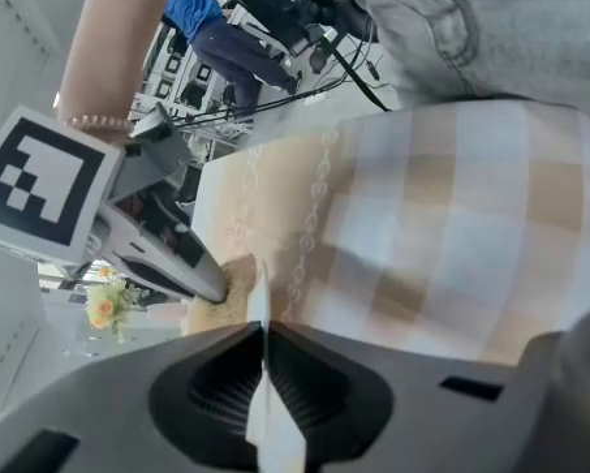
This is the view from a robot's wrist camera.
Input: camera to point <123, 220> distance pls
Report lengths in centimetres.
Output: Roughly 8.3 centimetres from the viewpoint.
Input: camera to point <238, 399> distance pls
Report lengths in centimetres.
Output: Roughly 8.2 centimetres from the viewpoint.
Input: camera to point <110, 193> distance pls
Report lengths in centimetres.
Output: Roughly 7.4 centimetres from the viewpoint.
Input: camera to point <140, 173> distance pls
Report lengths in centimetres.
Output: Roughly 8.9 centimetres from the viewpoint.
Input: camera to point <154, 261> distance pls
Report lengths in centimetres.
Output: Roughly 11.4 centimetres from the viewpoint.
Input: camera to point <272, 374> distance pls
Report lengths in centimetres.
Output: Roughly 10.4 centimetres from the viewpoint.
